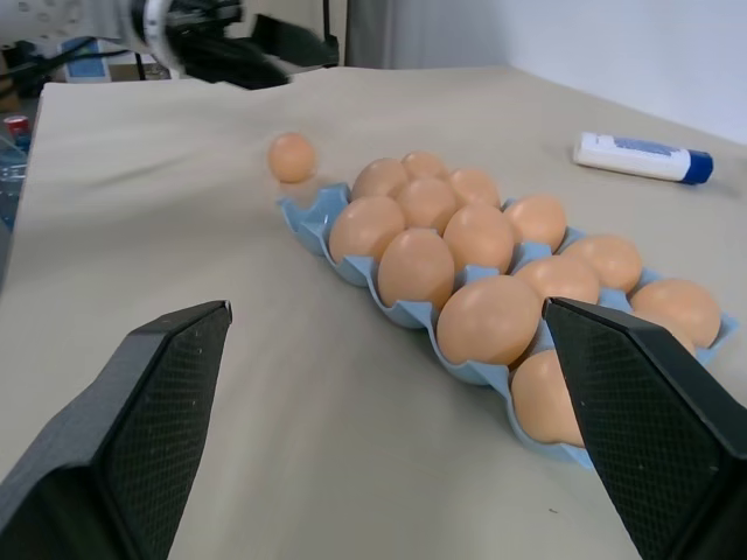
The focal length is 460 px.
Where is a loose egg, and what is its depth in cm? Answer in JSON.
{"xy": [292, 156], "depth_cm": 39.0}
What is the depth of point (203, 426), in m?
0.086
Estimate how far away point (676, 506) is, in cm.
6.2
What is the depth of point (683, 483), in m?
0.061
